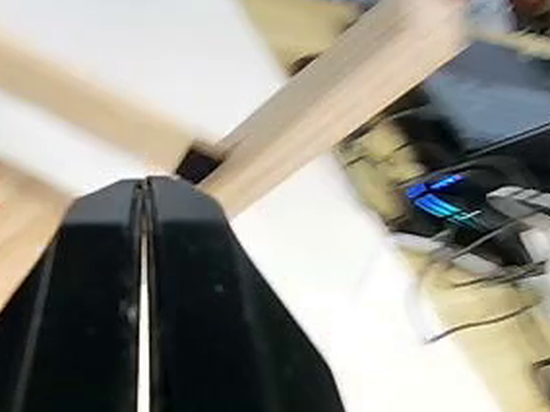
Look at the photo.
> Guess how far the point at (407, 281) is from the lens. Report lengths in mm.
512mm
> What's the z-distance of the point at (289, 320) from the camera? Report lengths in mm.
70mm
> Is the point at (330, 378) or is the point at (99, 122) the farther one from the camera?
the point at (99, 122)
